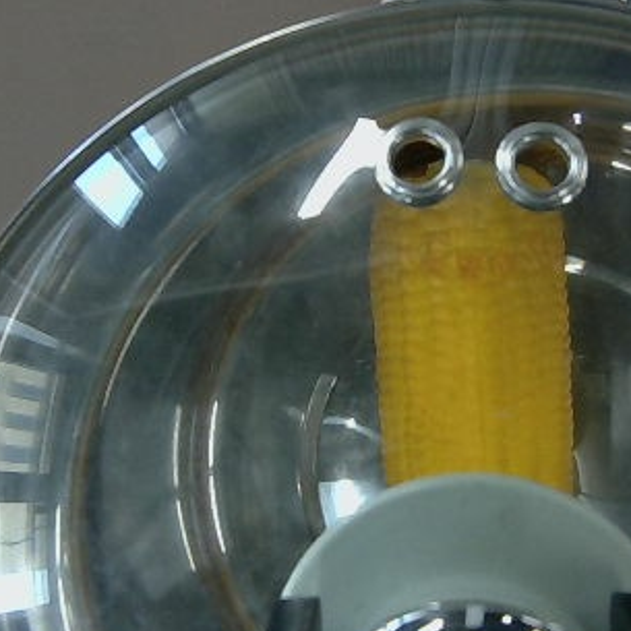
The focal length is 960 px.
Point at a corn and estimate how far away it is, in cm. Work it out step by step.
Pixel: (466, 272)
Edges: (375, 333), (567, 324)
Span in pixels = √((567 − 375)² + (333 − 324)²) = 192 px
Real span ≈ 4.8 cm
Distance from the camera = focal length × real span ÷ span in pixels = 960 × 4.8 ÷ 192 = 24.0 cm
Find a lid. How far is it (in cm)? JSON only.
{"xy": [586, 243], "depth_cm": 26.7}
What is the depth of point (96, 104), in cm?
33.9
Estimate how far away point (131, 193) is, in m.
0.201
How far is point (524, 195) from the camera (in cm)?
22.6
